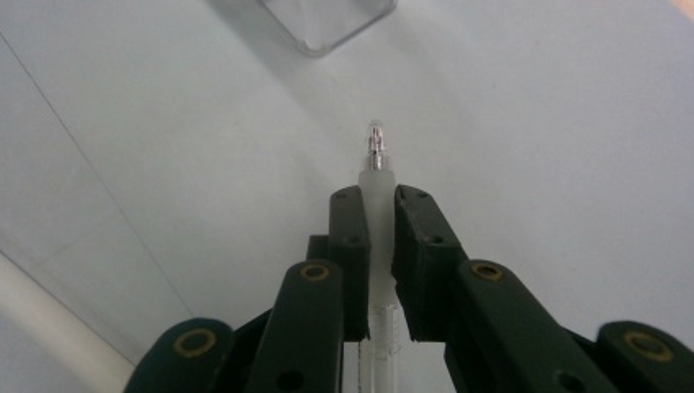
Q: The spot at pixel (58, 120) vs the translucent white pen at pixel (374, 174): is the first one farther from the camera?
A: yes
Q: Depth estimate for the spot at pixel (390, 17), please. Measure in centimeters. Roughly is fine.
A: 18 centimeters
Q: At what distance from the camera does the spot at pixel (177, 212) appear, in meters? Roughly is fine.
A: 0.15 meters
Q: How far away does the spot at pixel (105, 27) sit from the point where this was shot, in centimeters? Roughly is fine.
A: 17 centimeters
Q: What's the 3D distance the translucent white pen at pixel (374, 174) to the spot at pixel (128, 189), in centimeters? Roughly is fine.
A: 11 centimeters
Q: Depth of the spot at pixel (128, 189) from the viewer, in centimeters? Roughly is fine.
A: 15 centimeters
